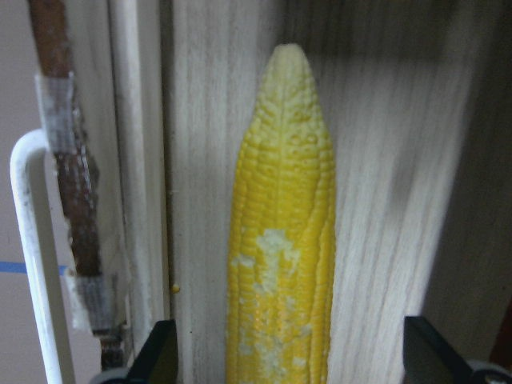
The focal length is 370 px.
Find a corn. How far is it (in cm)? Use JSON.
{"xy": [282, 236], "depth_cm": 15.3}
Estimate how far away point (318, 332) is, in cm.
16.4
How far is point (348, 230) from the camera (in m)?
0.219
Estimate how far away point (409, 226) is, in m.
0.216
